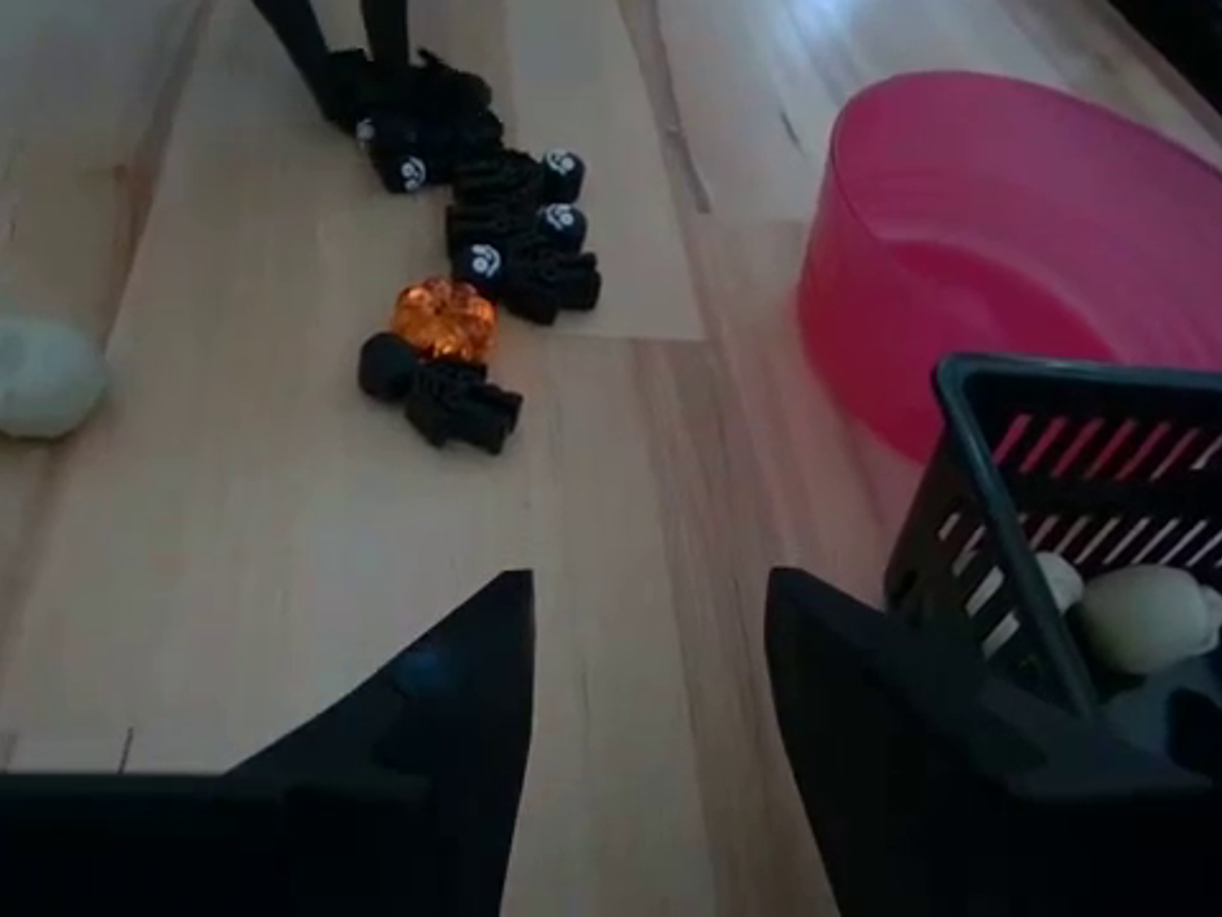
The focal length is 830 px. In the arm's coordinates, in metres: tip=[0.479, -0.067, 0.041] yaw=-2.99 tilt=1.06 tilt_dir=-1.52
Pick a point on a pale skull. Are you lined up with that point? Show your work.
Pale skull: pixel (19, 383)
Spot straight below the gripper: (583, 730)
Error right in the picture ≈ -0.105 m
Error up in the picture ≈ 0.048 m
Picture right, in the arm's axes = (cos(yaw), sin(yaw)) = (cos(-2.99), sin(-2.99)) = (-0.989, -0.151)
Picture up, in the arm's axes = (-sin(yaw), cos(yaw)) = (0.151, -0.989)
Move = error right × picture right + error up × picture up = -0.105 × (-0.989, -0.151) + 0.048 × (0.151, -0.989) = (0.111, -0.032) m
Target = tip + move = (0.479, -0.067) + (0.111, -0.032) = (0.590, -0.099) m
Length of the move = √(0.111² + (-0.032)²) = 0.116 m
Lined up (within 0.02 m)? 0.116 ≥ 0.02, so no
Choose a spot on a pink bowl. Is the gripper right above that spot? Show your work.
Pink bowl: pixel (1032, 230)
Spot straight below the gripper: (583, 730)
Error right in the picture ≈ 0.128 m
Error up in the picture ≈ 0.146 m
Picture right, in the arm's axes = (cos(yaw), sin(yaw)) = (cos(-2.99), sin(-2.99)) = (-0.989, -0.151)
Picture up, in the arm's axes = (-sin(yaw), cos(yaw)) = (0.151, -0.989)
Move = error right × picture right + error up × picture up = 0.128 × (-0.989, -0.151) + 0.146 × (0.151, -0.989) = (-0.105, -0.164) m
Target = tip + move = (0.479, -0.067) + (-0.105, -0.164) = (0.374, -0.231) m
Length of the move = √((-0.105)² + (-0.164)²) = 0.195 m
Lined up (within 0.02 m)? 0.195 ≥ 0.02, so no
